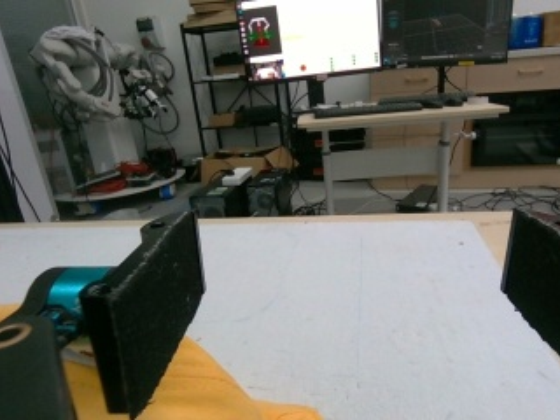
- How far away does the point at (300, 132) sit from the point where this was shot (metres)? Digits only.
= 2.89
- Which is more close to camera, the point at (42, 62) or the point at (119, 46)?
= point at (42, 62)
- Let me know whether the point at (142, 65) is farther from the camera than 2 m. Yes or no?
= Yes
- Which one's further back, the point at (216, 193) or the point at (156, 160)?
= point at (156, 160)
- distance camera the point at (473, 147)
(Unit: metres) Digits only.
= 2.41
- Straight-line distance, the point at (473, 147) to the point at (300, 132) (metres)? Digits only.
= 1.24
